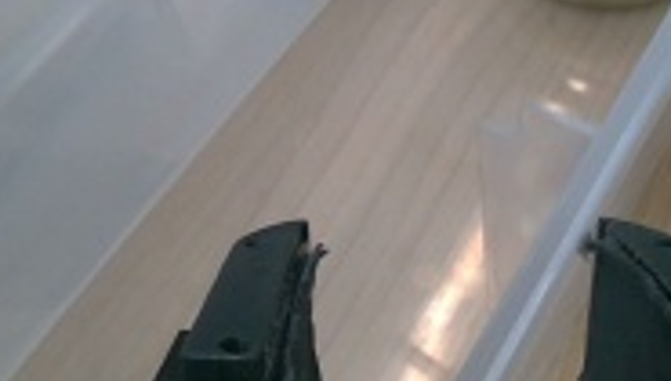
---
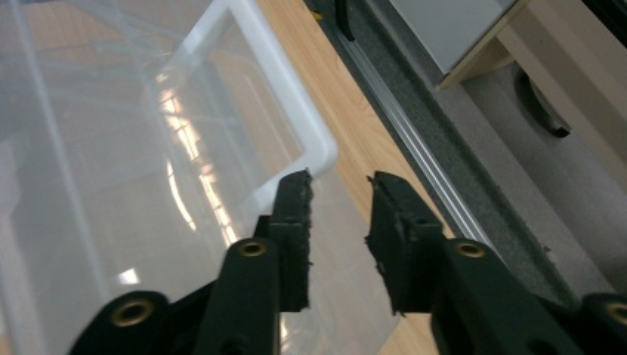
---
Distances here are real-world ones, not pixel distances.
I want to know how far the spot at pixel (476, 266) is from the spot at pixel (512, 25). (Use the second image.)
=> ~1411mm
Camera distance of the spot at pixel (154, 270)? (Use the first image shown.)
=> ~229mm
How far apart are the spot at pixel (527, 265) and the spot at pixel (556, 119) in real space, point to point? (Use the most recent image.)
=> ~801mm
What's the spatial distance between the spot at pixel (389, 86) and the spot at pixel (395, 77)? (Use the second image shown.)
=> ~68mm
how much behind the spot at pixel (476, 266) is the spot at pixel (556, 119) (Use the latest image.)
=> ~1496mm
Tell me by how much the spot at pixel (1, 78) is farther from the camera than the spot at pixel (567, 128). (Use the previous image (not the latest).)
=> ~57mm
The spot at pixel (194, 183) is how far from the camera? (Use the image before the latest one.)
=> ~242mm
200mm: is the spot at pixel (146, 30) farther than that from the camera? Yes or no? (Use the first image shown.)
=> yes
